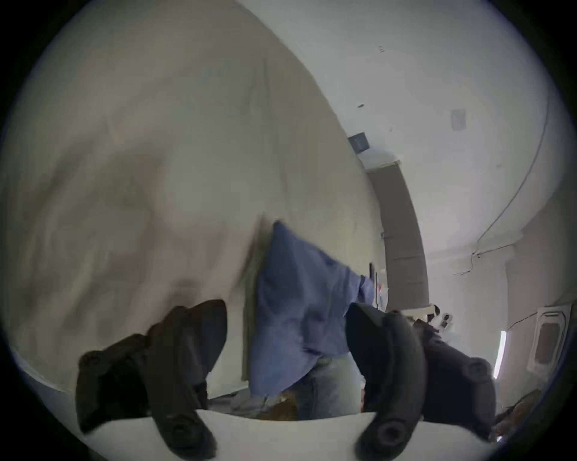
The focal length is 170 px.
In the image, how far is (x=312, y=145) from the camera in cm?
32.9

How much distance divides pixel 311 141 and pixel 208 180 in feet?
0.922

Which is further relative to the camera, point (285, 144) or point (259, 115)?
point (285, 144)

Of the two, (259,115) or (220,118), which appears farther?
(259,115)

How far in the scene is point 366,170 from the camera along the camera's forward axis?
1323mm

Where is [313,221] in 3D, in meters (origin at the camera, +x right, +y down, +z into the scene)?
(0.039, -0.016, 0.261)

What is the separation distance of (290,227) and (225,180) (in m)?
0.097

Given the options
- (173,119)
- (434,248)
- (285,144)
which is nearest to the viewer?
(173,119)

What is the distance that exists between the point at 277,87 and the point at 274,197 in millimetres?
256

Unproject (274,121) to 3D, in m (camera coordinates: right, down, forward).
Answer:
(-0.021, -0.164, 0.219)

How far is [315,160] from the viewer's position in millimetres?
321

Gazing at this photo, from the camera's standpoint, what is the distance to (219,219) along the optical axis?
0.126 meters

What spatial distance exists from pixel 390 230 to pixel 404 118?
0.839 m

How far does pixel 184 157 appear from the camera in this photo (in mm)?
104

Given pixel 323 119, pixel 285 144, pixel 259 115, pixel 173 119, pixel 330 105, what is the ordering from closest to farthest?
pixel 173 119 → pixel 259 115 → pixel 285 144 → pixel 323 119 → pixel 330 105

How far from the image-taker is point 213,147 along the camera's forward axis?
128mm

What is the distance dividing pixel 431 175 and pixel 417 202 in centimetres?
52.6

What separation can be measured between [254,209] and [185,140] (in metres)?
0.089

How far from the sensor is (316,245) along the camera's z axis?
0.257 metres

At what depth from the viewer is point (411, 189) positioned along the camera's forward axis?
1.560 metres

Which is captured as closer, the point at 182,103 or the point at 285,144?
the point at 182,103

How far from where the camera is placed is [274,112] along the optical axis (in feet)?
0.735

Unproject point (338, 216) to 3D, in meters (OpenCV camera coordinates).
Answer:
(0.113, -0.033, 0.376)
